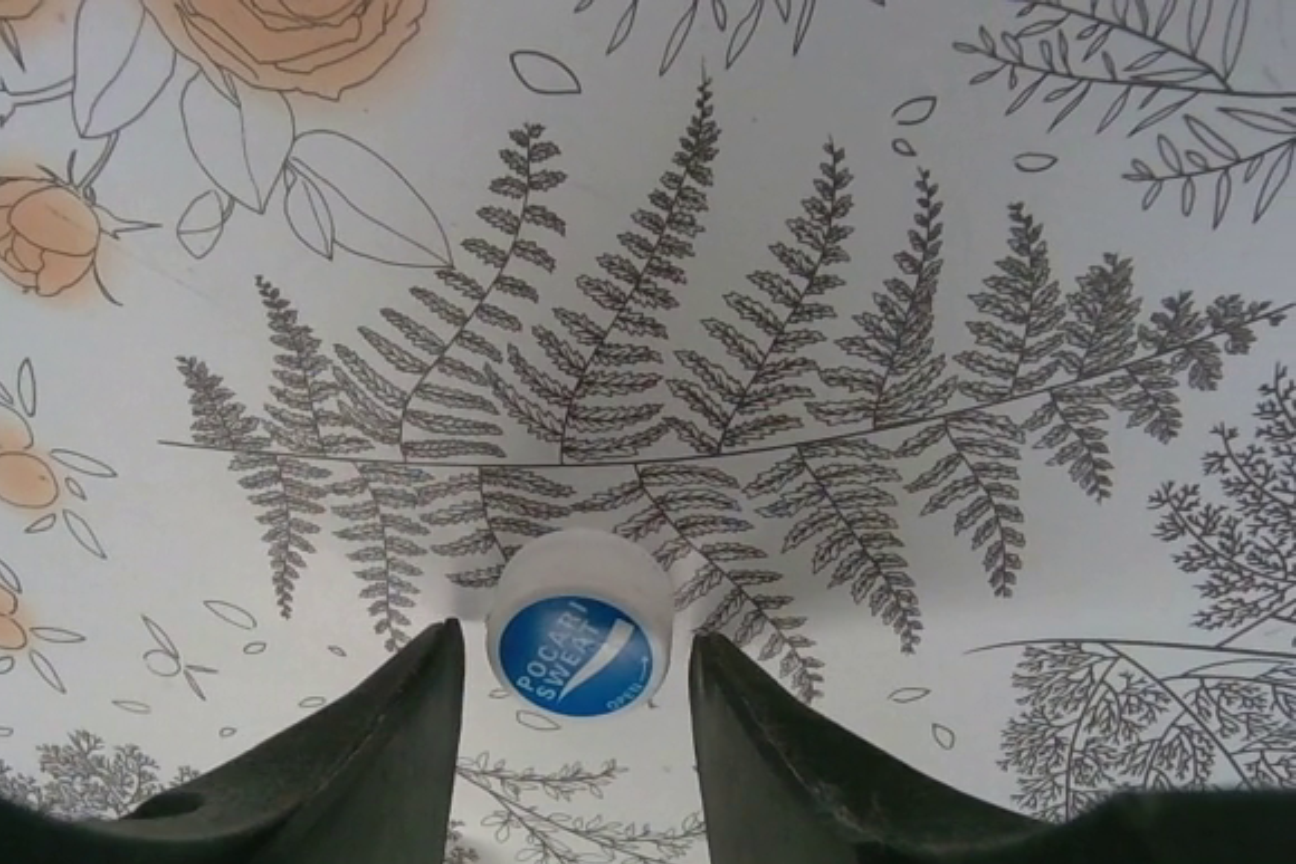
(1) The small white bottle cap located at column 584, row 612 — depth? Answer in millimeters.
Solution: Looks like 135mm.
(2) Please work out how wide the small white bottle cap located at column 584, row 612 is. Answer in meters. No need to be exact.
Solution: Just about 0.03m.
